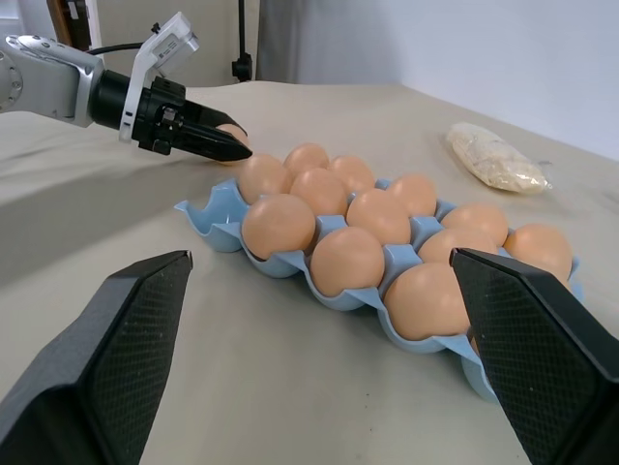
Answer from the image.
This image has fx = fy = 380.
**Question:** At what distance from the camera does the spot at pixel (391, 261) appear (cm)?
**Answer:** 21.8

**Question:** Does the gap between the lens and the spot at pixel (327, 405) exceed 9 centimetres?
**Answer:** Yes.

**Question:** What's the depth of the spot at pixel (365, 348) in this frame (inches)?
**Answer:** 8.6

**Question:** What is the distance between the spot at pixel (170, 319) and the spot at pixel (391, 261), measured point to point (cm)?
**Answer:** 15.3

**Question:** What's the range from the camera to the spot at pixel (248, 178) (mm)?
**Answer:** 293

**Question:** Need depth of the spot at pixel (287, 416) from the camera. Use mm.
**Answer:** 177

